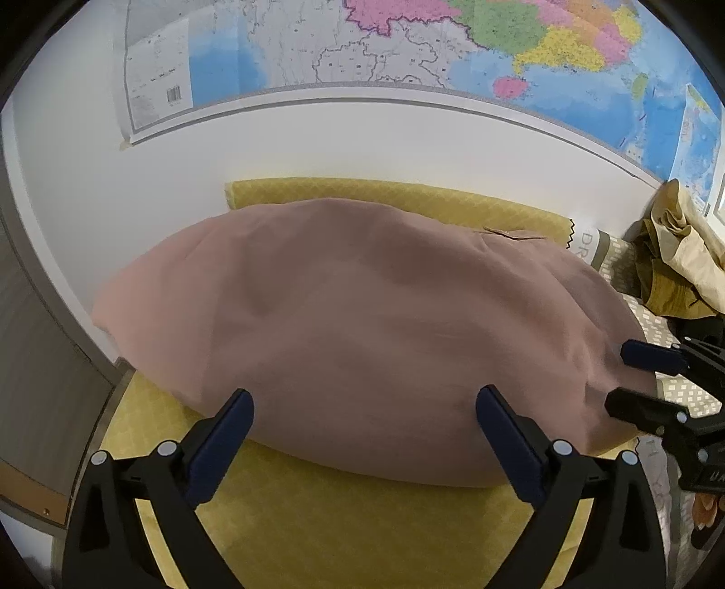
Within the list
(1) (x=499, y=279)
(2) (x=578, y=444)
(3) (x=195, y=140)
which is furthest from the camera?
(3) (x=195, y=140)

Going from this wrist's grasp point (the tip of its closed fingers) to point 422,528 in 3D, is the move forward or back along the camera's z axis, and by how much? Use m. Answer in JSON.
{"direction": "back", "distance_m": 0.023}

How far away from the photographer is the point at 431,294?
0.521 feet

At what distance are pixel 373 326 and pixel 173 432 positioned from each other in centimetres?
14.3

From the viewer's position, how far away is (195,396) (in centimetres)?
13.5

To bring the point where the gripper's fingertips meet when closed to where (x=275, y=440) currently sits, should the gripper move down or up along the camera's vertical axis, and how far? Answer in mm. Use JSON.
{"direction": "down", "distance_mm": 30}

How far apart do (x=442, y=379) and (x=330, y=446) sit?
0.202 ft

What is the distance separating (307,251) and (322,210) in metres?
0.045

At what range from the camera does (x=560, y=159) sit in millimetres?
223

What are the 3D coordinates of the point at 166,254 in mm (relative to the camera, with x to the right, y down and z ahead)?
(-164, -46, 190)

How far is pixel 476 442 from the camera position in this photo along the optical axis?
0.112 meters

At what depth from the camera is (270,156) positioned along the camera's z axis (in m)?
0.282

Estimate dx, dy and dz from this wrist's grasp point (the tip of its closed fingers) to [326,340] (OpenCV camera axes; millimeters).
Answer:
(-18, -19, 13)

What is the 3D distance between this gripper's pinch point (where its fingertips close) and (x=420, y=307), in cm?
5.4

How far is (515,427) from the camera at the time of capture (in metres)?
0.077

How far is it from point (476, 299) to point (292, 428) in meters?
0.121

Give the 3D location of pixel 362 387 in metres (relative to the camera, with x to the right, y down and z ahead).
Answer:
(0.000, 0.036, 0.128)

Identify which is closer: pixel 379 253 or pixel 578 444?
pixel 578 444

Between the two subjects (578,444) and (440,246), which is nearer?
(578,444)

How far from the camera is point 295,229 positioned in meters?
0.199

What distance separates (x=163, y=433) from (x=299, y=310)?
123mm

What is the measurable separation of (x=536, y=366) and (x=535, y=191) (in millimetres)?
241

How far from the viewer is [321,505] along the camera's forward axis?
118mm

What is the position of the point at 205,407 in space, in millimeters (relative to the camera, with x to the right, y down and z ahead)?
(-87, 54, 132)

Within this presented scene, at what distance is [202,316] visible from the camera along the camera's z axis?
15.8 cm

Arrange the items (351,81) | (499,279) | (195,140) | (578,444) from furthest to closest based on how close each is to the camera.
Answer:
1. (195,140)
2. (351,81)
3. (499,279)
4. (578,444)

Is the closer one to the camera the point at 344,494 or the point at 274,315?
the point at 344,494
